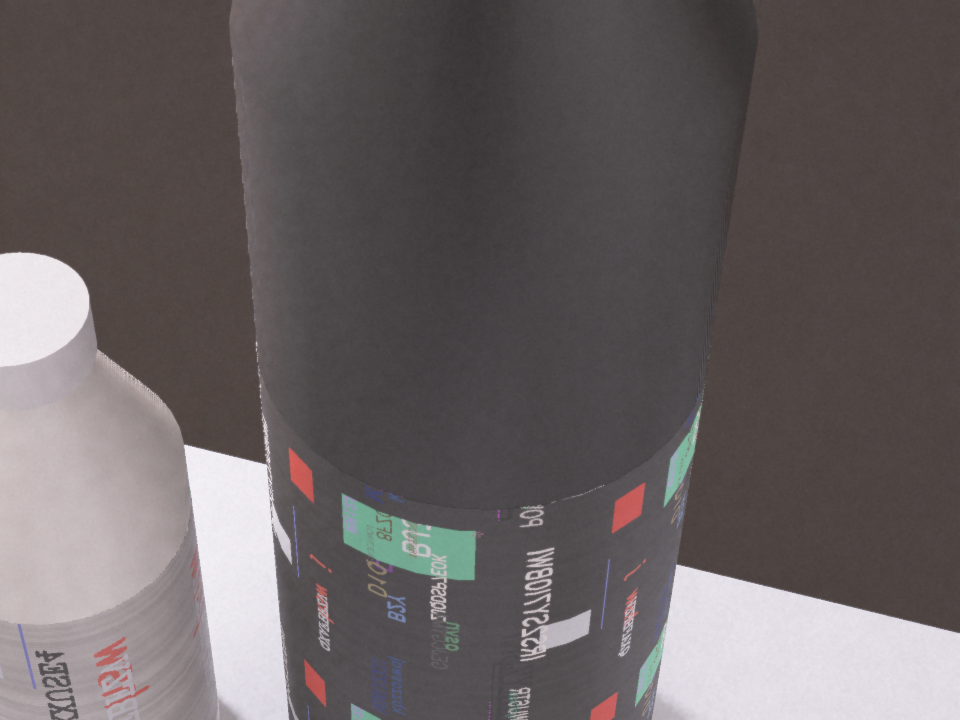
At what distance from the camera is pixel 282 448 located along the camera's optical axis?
15.63 inches

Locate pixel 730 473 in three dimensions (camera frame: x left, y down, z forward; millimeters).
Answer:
(-130, 59, 1083)

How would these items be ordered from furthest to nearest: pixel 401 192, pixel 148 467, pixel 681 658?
pixel 681 658 > pixel 148 467 > pixel 401 192

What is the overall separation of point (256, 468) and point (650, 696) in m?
0.156

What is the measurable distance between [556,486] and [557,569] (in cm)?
2.6

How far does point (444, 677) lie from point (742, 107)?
0.139m

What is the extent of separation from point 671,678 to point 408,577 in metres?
0.160

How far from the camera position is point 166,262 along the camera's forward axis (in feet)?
3.569

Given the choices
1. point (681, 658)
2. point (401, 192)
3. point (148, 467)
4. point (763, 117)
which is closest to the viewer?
point (401, 192)

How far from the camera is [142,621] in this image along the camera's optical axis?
17.40 inches

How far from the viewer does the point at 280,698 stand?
1.735ft

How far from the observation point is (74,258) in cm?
110.7

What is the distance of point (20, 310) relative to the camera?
40.0 centimetres

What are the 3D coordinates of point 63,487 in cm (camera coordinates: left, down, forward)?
(8.2, 2.5, 41.2)

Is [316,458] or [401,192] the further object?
[316,458]

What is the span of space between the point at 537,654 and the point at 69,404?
0.105 metres

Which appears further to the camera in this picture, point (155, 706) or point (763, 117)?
point (763, 117)

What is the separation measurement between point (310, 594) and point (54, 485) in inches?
2.20

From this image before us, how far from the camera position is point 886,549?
3.583ft

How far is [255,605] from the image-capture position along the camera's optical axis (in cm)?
54.8

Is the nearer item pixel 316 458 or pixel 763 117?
pixel 316 458

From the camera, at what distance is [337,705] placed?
44.4 centimetres

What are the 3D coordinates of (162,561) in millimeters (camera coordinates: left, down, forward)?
(67, 42, 436)
